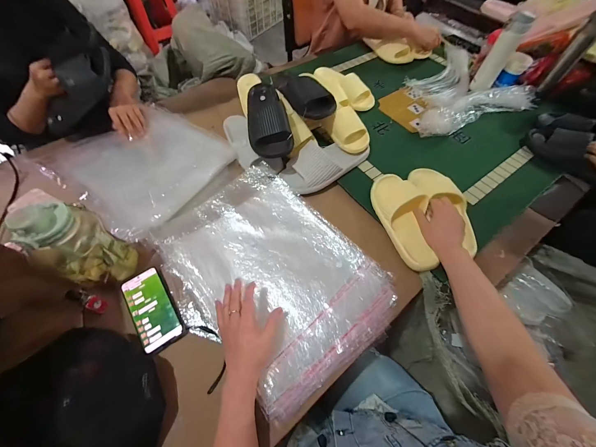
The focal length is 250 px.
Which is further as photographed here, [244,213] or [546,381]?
[244,213]

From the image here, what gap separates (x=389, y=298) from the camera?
515 mm

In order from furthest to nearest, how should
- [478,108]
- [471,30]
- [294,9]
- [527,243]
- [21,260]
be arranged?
[294,9] → [471,30] → [478,108] → [527,243] → [21,260]

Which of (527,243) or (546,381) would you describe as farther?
(527,243)

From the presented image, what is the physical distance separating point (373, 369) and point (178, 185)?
61.7 cm

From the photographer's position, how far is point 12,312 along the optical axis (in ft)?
1.485

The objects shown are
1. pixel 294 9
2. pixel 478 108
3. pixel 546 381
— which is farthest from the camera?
pixel 294 9

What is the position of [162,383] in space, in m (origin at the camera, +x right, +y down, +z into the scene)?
(-0.225, 0.266, 0.419)

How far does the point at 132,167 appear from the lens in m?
0.640

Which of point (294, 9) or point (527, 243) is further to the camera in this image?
point (294, 9)

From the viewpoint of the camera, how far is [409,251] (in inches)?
21.51

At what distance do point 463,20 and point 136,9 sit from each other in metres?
2.190

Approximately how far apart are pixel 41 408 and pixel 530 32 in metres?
1.763

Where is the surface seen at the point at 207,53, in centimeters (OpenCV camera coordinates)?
(-31.8, -59.9, 88.5)

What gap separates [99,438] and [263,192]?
509 mm

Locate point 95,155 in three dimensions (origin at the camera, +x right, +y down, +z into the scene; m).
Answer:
(-0.537, -0.180, 0.667)

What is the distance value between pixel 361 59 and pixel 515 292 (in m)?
0.974

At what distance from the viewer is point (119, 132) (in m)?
0.734

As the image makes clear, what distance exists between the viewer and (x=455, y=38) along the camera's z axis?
1.073 meters

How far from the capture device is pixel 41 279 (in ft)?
1.576

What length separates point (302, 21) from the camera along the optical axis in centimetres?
126.4

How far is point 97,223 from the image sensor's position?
17.92 inches

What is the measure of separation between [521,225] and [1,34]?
54.00 inches
